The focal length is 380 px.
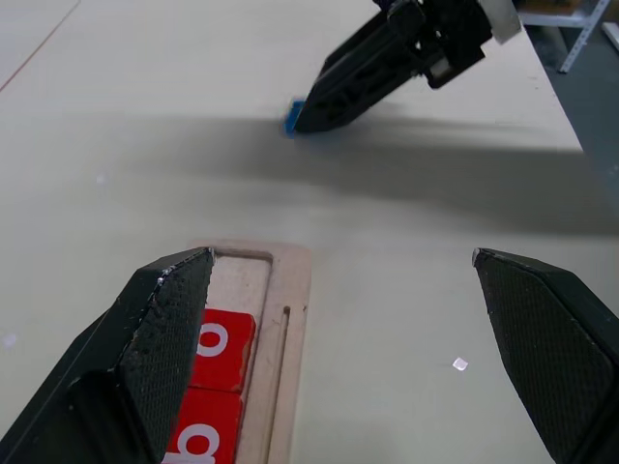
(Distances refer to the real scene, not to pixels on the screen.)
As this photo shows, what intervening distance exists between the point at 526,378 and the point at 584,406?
15 mm

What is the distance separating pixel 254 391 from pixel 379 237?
3.79 inches

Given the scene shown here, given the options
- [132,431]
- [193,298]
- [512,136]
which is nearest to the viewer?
[132,431]

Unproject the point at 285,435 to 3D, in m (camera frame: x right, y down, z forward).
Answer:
(-0.008, 0.073, 0.137)

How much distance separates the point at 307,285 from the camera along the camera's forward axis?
0.177 meters

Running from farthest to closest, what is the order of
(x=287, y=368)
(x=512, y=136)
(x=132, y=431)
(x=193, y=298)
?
1. (x=512, y=136)
2. (x=287, y=368)
3. (x=193, y=298)
4. (x=132, y=431)

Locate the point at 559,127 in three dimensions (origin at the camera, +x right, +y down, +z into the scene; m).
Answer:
(0.174, -0.074, 0.262)

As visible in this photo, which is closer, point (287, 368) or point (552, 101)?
point (287, 368)

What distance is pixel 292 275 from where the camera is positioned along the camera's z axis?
0.590 feet

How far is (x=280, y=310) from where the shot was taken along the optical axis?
16.9 cm

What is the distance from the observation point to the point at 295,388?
0.148 metres

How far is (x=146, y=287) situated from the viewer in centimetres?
7.1

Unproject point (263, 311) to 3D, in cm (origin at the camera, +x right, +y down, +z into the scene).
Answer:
(-2.0, 3.5, 16.8)

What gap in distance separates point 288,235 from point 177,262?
4.57 inches

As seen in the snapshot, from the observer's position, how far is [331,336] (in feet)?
0.538

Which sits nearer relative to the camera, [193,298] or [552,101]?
[193,298]

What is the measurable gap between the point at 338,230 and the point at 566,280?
0.426 feet

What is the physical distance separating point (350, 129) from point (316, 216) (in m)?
0.074

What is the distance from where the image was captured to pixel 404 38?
0.185 m

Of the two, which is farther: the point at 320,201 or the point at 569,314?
the point at 320,201

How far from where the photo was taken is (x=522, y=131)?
0.255 metres

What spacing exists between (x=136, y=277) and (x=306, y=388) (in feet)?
0.322

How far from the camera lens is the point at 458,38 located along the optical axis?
7.28 inches
